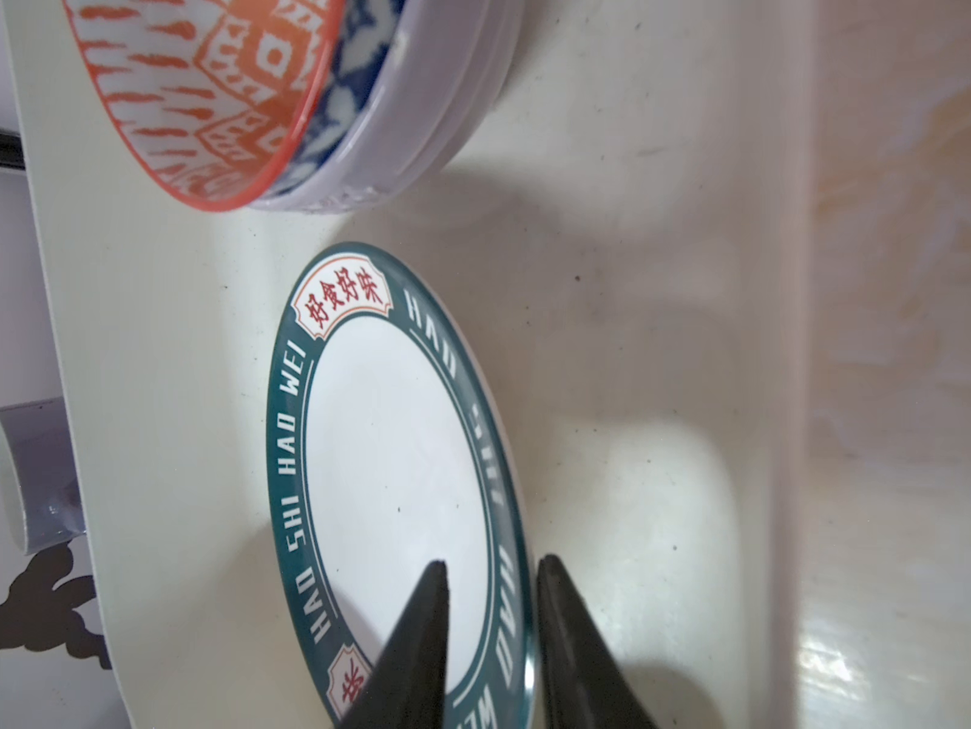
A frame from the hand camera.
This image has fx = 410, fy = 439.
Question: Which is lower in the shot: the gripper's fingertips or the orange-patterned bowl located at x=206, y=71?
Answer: The gripper's fingertips

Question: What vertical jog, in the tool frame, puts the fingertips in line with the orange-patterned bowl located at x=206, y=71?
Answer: Up by 102 mm

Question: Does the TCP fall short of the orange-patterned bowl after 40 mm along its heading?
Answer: Yes

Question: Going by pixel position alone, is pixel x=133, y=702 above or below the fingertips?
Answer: Below

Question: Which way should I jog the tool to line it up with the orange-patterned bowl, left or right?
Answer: Left

